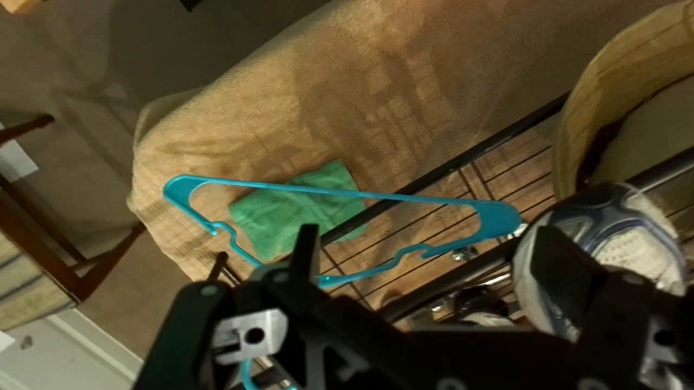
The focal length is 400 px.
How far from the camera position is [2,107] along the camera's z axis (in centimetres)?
128.2

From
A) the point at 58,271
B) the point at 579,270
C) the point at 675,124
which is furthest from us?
the point at 58,271

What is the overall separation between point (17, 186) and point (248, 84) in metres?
1.342

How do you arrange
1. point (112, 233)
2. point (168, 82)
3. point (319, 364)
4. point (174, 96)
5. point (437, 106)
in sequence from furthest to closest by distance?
point (112, 233), point (168, 82), point (174, 96), point (437, 106), point (319, 364)

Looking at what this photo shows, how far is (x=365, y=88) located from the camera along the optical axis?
0.543 meters

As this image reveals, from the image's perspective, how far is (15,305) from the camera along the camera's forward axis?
1097 mm

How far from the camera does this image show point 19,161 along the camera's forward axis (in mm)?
1342

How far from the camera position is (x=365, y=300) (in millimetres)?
683

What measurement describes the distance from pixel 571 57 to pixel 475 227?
0.902 ft

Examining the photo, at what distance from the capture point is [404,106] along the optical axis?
0.555m

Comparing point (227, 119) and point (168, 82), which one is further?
point (168, 82)

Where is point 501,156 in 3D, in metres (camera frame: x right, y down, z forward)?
(0.225, -0.059, 0.590)

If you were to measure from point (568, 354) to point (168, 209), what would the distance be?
0.625 meters

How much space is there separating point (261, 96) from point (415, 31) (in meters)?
0.221

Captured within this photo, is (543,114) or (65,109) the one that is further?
(65,109)

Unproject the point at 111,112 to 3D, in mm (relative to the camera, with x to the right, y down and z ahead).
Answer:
(-775, -273, 1297)

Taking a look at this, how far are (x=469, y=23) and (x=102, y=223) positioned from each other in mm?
1472

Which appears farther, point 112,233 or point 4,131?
point 112,233

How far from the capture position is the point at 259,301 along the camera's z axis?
0.112m

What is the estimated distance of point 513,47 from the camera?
1.719ft

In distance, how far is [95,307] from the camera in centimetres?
165.2

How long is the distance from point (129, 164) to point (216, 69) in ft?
1.541

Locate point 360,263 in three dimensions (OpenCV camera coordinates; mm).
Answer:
(18, 112, 663)
